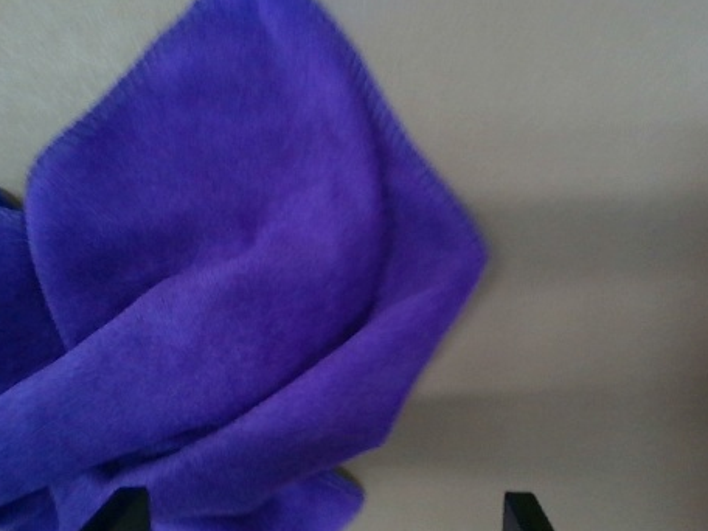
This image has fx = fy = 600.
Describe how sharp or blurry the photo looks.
The photo looks soft and slightly blurry.
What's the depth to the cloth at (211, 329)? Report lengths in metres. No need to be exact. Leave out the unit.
0.20
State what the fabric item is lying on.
a plain beige surface
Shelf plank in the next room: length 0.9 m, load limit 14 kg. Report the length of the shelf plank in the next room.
The shelf plank is 0.9 m long.
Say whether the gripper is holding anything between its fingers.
The gripper's fingers are apart and nothing appears to be held between them.
